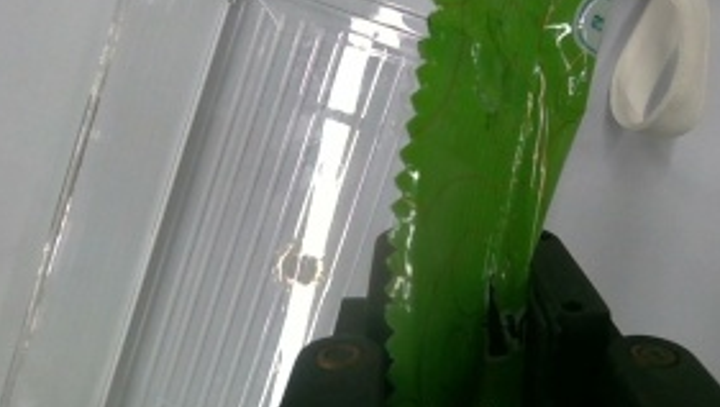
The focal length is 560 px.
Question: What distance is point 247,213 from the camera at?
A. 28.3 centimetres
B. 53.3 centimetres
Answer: A.

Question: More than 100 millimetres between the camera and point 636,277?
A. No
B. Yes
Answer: B.

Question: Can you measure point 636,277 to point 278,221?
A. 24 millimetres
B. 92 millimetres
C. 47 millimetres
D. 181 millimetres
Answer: D.

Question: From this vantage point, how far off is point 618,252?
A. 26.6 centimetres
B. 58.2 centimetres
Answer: A.

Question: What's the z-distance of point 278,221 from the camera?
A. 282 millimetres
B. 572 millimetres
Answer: A.

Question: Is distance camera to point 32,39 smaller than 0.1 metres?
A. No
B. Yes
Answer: A.

